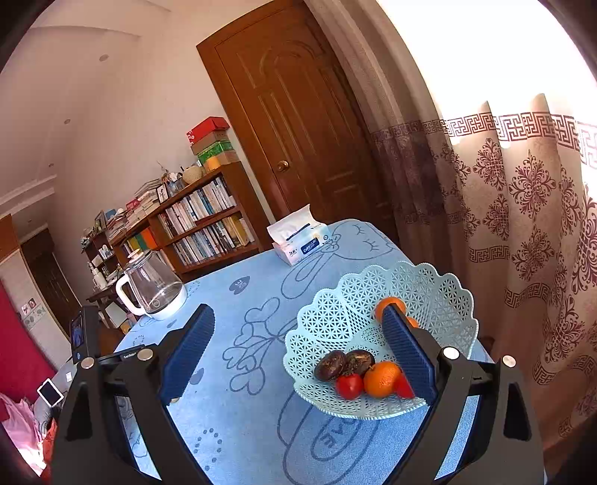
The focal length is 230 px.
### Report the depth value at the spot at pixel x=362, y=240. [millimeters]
506 mm

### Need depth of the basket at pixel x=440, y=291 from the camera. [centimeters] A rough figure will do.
24 cm

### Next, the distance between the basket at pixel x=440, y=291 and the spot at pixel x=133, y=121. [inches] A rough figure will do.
90 in

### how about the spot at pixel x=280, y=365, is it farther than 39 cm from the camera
no

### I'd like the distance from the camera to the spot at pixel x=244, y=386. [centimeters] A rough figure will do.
27 cm

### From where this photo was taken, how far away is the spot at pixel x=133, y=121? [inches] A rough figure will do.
56 in

